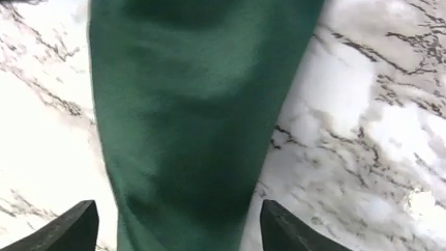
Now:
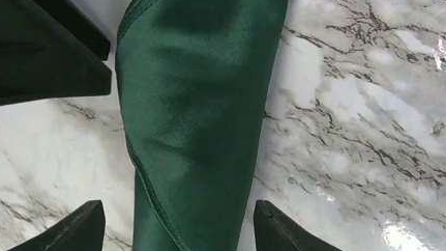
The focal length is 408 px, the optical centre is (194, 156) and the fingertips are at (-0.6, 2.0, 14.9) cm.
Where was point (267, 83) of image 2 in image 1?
[285, 100]
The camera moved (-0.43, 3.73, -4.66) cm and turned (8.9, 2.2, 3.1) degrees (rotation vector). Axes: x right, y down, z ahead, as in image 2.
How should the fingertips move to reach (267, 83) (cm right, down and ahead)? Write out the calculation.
In image 1: (285, 100)
Lens distortion: small
Without the rotation = (285, 100) rotated by (-8.9, -2.2, -3.1) degrees = (266, 160)
Parallax in y = 160 − 83 = 77 px
Pixels from centre = 160 − 156 = 4 px
Depth = (focal length × move down − pixels from centre × move ahead) / parallax = (408 × 3.73 − 4 × (-4.66)) / 77 = (1521.84 − (-18.64)) / 77 = 1540.48 / 77 = 20.0 cm
Right of the camera = (x − centre x) × depth / focal length = (267 − 194) × 20.0 / 408 = 3.6 cm
Down from the camera = (y − centre y) × depth / focal length = (83 − 156) × 20.0 / 408 = -3.6 cm
From the fingertips = (right, down, depth) − fingertips = (3.6, -3.6, 20.0) − (-0.6, 2.0, 14.9) = (4.2, -5.6, 5.1) cm
Between the fingers? no
